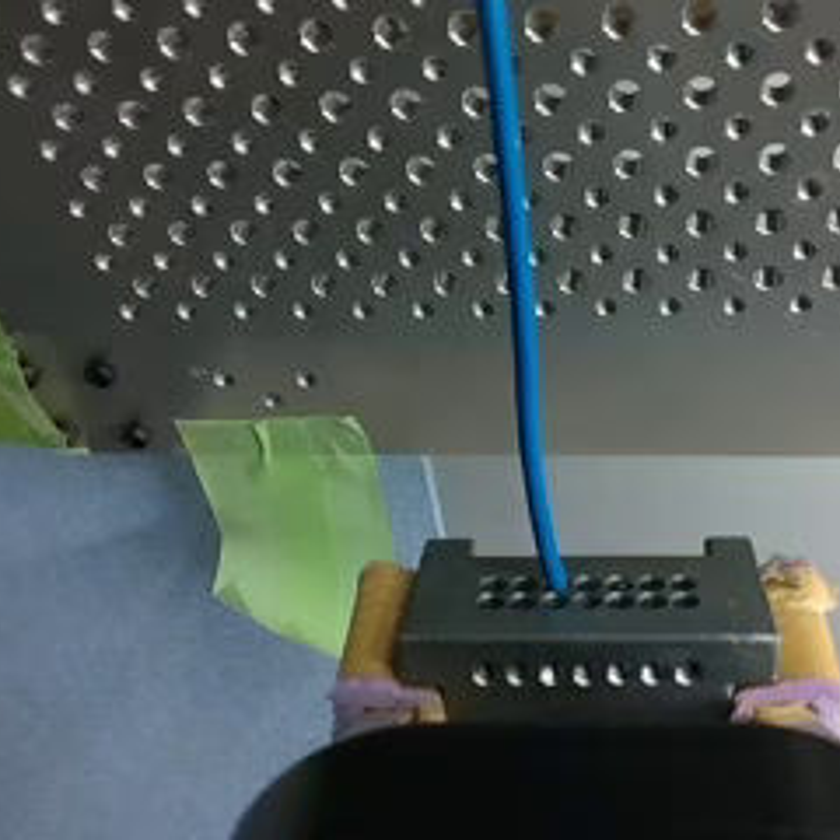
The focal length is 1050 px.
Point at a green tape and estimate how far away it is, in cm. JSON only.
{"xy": [288, 470], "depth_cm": 39.8}
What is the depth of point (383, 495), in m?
0.40
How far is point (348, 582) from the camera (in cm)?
41.1
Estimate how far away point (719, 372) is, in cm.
34.7
